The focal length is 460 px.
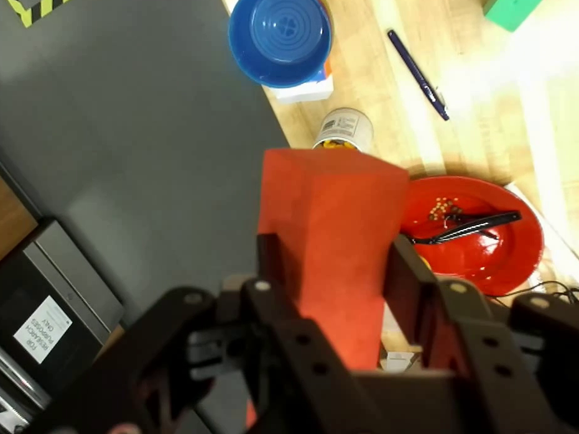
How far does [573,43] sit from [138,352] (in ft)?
1.999

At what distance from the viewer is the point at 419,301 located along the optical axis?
5.39 inches

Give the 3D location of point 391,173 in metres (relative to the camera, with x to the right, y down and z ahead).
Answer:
(0.033, -0.014, 0.151)

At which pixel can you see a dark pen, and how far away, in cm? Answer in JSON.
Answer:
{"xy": [418, 75], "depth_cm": 59.4}

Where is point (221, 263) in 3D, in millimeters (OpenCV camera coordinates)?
(-375, 256, 2464)

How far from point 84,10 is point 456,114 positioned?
1.690m

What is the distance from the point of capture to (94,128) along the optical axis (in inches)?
82.81

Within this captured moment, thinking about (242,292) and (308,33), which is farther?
(308,33)

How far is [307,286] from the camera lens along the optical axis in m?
0.151

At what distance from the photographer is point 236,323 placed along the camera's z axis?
4.55 inches

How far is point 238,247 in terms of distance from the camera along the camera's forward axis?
2346mm

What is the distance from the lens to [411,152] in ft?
2.203

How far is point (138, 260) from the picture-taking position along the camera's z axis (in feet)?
8.639

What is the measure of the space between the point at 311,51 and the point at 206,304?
19.64 inches

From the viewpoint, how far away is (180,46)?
1765 millimetres

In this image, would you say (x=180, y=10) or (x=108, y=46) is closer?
(x=180, y=10)

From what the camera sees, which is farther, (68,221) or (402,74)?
(68,221)
